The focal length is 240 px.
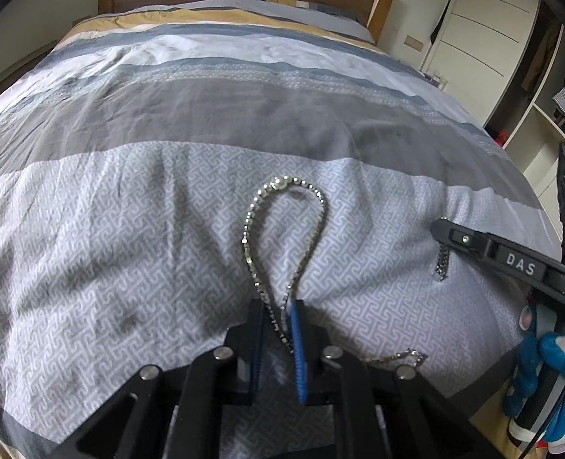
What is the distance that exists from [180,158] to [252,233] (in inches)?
2.86

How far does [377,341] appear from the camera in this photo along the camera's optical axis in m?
0.104

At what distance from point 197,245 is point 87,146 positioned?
0.136 meters

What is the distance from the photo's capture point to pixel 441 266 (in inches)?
5.64

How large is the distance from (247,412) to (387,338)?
0.077 meters

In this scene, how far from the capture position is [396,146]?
0.712 feet

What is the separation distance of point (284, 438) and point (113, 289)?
0.099 meters

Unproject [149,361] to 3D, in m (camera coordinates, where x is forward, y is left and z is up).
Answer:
(0.076, 0.054, -0.052)

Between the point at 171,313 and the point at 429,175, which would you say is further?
the point at 429,175

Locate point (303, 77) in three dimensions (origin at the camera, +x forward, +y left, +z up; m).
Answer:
(0.295, -0.032, 0.219)

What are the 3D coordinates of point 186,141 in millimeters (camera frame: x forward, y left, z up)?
(154, 68, 64)

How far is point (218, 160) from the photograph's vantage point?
0.149 meters

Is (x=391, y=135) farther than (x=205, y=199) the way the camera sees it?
Yes

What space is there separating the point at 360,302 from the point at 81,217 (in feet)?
0.530

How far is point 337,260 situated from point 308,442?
0.093 m

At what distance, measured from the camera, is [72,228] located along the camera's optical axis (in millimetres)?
96

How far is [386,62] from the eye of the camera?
2.249 feet

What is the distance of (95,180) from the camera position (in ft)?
0.385

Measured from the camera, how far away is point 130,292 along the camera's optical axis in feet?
0.295

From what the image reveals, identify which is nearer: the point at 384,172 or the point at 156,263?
the point at 156,263

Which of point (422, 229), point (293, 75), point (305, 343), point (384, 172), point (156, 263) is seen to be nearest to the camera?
point (305, 343)

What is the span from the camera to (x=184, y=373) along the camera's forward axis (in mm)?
67

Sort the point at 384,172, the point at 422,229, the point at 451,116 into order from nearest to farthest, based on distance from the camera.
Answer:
the point at 422,229 → the point at 384,172 → the point at 451,116
